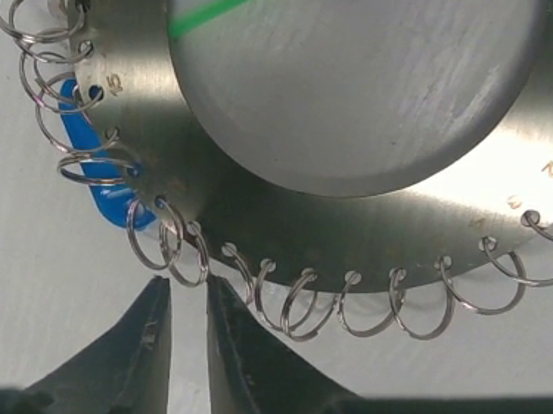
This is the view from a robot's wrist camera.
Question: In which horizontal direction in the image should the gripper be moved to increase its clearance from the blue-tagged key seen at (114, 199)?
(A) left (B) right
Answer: (B)

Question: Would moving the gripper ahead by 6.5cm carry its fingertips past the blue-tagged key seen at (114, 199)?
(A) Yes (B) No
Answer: (A)

